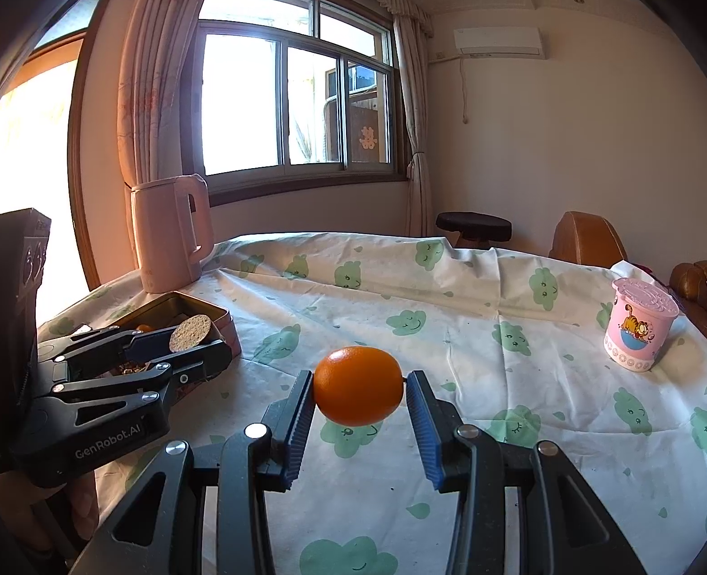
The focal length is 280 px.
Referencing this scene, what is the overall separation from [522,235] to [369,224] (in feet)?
4.30

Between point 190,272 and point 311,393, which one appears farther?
point 190,272

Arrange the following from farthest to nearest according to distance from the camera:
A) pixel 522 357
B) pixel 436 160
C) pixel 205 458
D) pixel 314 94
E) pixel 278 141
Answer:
1. pixel 436 160
2. pixel 314 94
3. pixel 278 141
4. pixel 522 357
5. pixel 205 458

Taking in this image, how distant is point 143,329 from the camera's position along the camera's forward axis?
0.865ft

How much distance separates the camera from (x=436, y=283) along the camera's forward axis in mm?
364

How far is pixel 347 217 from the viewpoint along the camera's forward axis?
1832mm

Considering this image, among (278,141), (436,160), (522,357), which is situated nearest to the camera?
(522,357)

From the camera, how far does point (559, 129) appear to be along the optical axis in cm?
148.3

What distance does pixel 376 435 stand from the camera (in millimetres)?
178

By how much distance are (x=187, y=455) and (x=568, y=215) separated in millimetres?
1660

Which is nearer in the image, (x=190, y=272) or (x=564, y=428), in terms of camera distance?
(x=564, y=428)

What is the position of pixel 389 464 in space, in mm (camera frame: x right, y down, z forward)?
(23, 116, 154)

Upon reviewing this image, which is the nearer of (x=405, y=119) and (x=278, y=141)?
(x=278, y=141)

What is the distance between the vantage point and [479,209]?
2208mm

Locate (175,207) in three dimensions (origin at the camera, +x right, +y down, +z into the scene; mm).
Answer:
(-326, -153, 420)

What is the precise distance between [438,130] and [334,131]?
1074mm

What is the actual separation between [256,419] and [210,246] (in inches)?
14.94

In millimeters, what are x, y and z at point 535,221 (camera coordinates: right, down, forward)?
(1505, -579, 1911)

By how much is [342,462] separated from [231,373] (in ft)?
0.47

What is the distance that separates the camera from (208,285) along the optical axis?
0.45 m

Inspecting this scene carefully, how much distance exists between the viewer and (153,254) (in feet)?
1.39

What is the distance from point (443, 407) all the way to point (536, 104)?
256.9 cm

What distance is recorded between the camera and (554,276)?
0.31 meters
